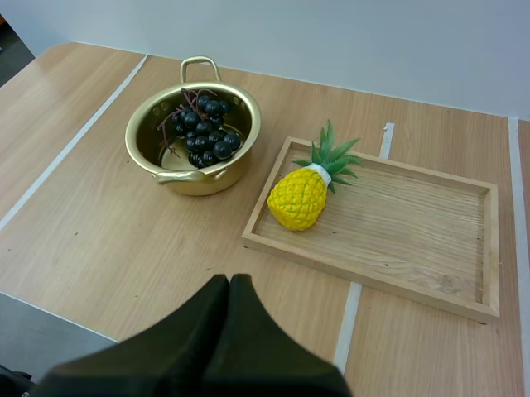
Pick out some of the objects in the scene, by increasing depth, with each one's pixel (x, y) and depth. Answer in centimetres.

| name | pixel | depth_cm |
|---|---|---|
| yellow toy pineapple | [296, 201] | 33.0 |
| wooden tray | [430, 237] | 35.8 |
| gold metal pot | [142, 140] | 40.9 |

